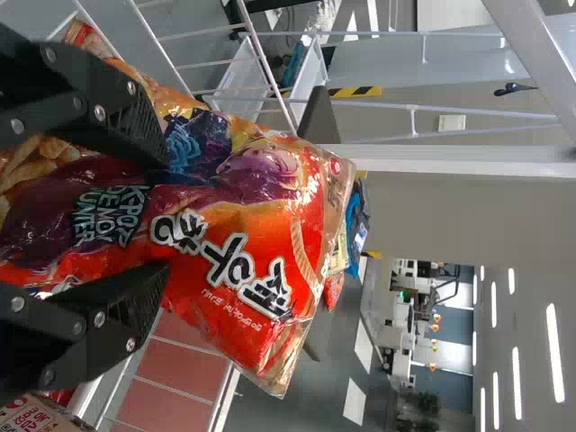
How far is point column 420, row 189 from me, looking through this camera? Round it. 5ft
Which of point column 315, row 110 and point column 512, row 214 is at the front, depth-wise? Point column 315, row 110
How far does the camera sit from point column 372, row 83? Round it. 7ft
What's the distance to point column 379, row 332 from the camera position? Round it. 22ft
Which of point column 477, row 214 and point column 158, row 231 is at the greater distance from the camera? Point column 477, row 214
